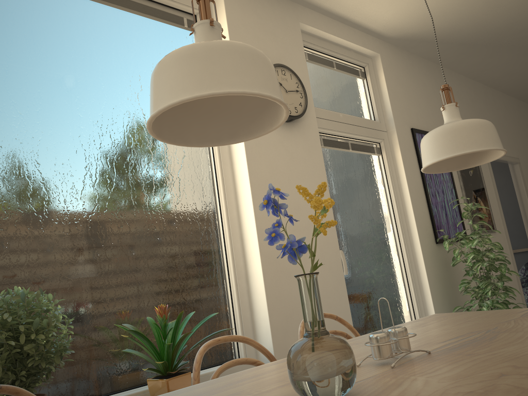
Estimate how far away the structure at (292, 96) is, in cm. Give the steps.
Edges: (281, 64), (294, 120)
Physical size ≈ 36.3 cm
Size in the image = √((294 − 281)² + (120 − 64)²) = 57 px
Focal length ≈ 460 px
Depth = focal length × physical size / size in the image = 460 × 36.3 / 57 = 292.9 cm
